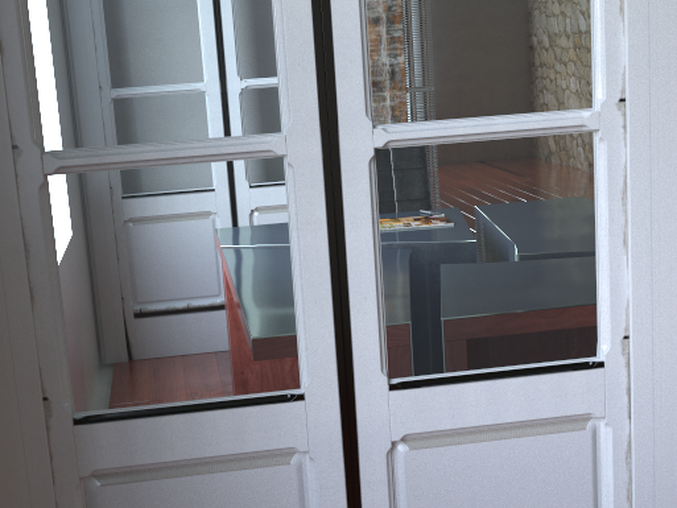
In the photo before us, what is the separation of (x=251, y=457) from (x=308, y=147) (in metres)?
0.56

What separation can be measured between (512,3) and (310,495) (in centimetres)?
93

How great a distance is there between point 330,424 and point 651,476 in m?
0.61

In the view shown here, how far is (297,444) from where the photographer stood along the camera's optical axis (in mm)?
2056

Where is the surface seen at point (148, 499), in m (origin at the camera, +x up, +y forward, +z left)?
(-0.43, 2.04, 0.33)

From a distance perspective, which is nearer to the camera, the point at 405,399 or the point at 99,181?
the point at 99,181

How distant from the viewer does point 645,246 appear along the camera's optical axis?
208 centimetres

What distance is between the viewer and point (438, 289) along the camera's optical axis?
206 centimetres

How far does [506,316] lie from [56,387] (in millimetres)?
795

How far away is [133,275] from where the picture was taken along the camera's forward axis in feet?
6.48

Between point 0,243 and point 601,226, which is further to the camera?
point 601,226

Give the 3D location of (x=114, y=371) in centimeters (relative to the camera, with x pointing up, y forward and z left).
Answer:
(-20, 200, 38)

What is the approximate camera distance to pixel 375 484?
209 cm

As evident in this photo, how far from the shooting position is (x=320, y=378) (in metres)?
2.04

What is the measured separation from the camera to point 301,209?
198 centimetres

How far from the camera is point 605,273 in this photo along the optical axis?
2.10 m

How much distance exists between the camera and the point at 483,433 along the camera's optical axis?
6.98 feet

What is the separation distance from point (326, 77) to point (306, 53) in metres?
0.05

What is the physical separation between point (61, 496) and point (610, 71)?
120 centimetres

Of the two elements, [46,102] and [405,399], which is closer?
[46,102]

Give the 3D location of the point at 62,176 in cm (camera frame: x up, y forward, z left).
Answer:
(13, 193, 46)
